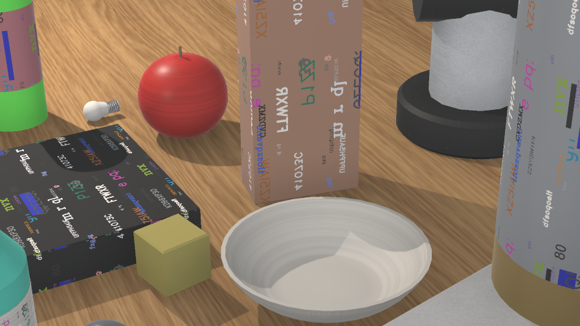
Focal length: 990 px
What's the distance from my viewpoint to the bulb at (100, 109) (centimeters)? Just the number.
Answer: 92.5
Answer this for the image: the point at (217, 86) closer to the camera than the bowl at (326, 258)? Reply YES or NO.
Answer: NO.
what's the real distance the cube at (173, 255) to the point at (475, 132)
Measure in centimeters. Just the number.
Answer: 30.8
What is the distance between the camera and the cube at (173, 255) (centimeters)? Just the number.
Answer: 66.6
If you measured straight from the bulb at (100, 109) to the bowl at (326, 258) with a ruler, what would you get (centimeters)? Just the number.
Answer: 31.7
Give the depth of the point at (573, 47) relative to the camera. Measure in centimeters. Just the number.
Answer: 23.1
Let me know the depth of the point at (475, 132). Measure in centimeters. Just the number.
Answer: 84.3
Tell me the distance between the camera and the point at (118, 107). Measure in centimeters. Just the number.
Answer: 93.8
